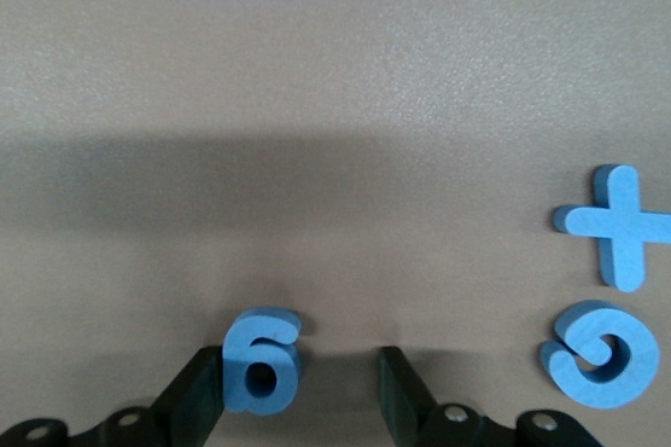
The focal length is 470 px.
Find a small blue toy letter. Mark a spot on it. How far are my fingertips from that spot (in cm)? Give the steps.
Where the fingertips would meet: at (301, 365), depth: about 16.4 cm
Small blue toy letter: at (261, 359), depth: about 13.8 cm
Ahead = object depth - fingertip depth = 13.8 - 16.4 = -2.6 cm
Right of the fingertips: about -1.0 cm
Down from the fingertips: about -1.1 cm
Distance = sqrt(ahead^2 + right^2 + down^2) = sqrt((-2.6)^2 + (-1.0)^2 + (-1.1)^2) = 3.0 cm
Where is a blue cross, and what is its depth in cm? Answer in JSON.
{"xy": [623, 228], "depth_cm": 13.4}
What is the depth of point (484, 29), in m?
0.13
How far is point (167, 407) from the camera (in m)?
0.12
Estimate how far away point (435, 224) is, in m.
0.14
